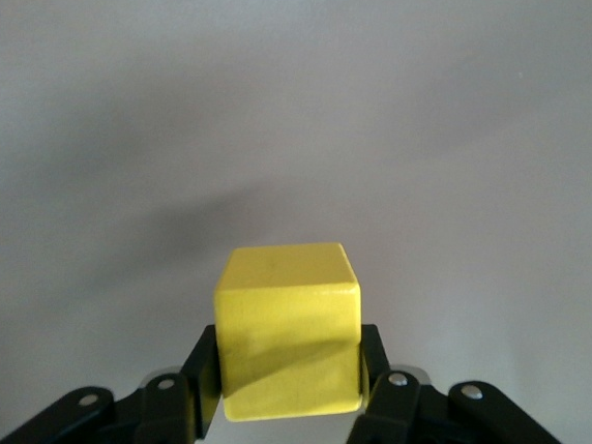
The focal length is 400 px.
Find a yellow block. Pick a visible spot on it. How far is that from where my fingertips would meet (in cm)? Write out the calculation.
Where the fingertips would meet: pixel (291, 343), depth ≈ 16.4 cm
Yellow block: pixel (287, 299), depth ≈ 13.0 cm
Ahead = object depth - fingertip depth = 13.0 - 16.4 = -3.4 cm
Right of the fingertips ≈ 0.1 cm
Down from the fingertips ≈ -2.6 cm
Distance = √(ahead² + right² + down²) = √((-3.4)² + 0.1² + (-2.6)²) = 4.3 cm
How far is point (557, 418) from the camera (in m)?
0.57
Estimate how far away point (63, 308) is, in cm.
34.8
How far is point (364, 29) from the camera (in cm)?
30.4
